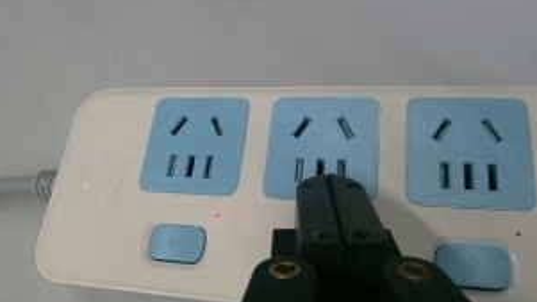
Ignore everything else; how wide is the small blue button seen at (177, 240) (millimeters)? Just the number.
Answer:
11
